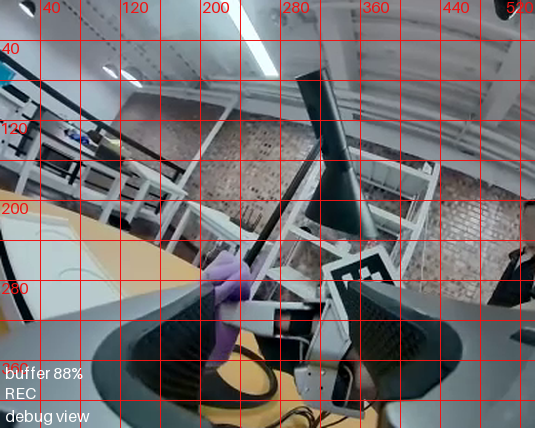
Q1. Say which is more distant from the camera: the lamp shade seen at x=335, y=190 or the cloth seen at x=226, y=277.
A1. the lamp shade

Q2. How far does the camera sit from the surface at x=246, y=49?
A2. around 2.34 m

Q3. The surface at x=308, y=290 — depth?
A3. around 1.65 m

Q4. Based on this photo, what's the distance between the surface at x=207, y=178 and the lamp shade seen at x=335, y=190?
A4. around 2.87 m

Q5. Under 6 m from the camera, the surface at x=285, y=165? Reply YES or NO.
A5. YES

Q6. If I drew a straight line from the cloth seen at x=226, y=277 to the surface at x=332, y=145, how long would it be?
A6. around 0.22 m

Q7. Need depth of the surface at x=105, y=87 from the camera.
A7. around 3.60 m

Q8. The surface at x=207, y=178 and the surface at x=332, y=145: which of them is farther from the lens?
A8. the surface at x=207, y=178

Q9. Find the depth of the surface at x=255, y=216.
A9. around 2.55 m

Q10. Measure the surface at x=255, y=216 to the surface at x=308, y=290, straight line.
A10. around 1.18 m

